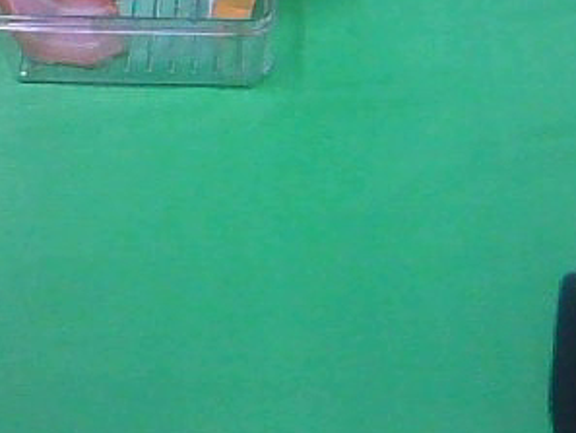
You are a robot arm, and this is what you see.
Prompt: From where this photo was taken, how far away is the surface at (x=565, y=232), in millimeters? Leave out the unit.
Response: 420

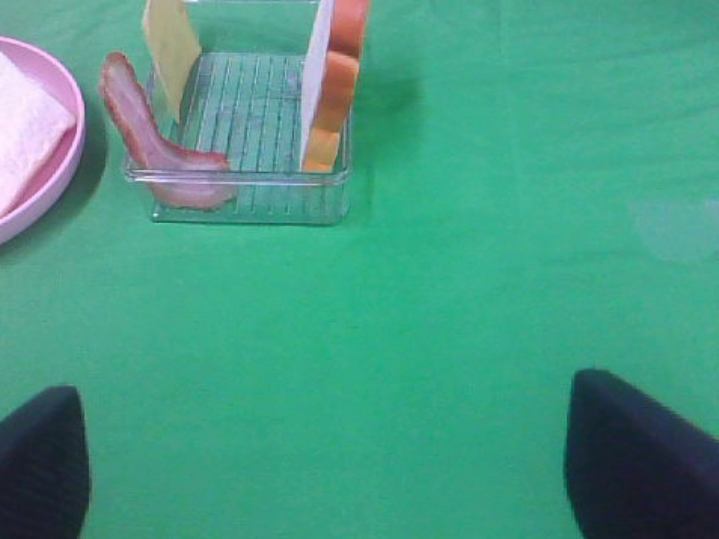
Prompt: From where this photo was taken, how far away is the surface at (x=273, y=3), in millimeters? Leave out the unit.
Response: 602

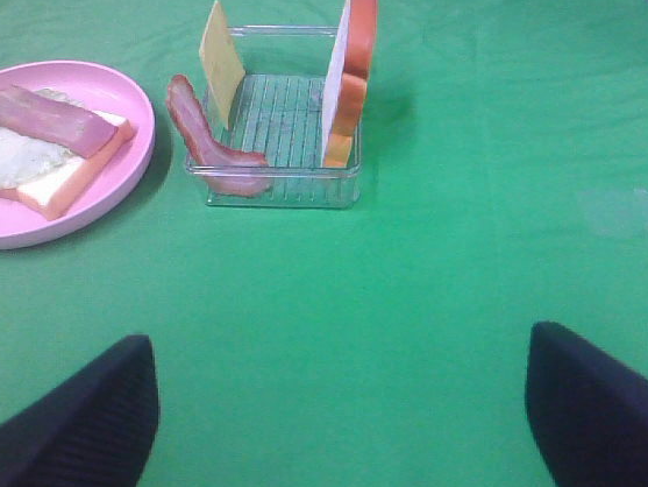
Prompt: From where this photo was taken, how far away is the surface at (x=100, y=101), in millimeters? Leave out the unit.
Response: 534

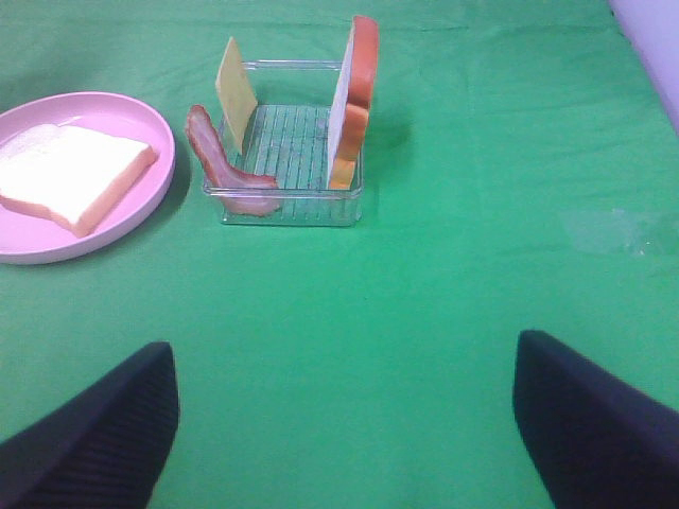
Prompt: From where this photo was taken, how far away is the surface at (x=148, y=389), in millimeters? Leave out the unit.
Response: 102

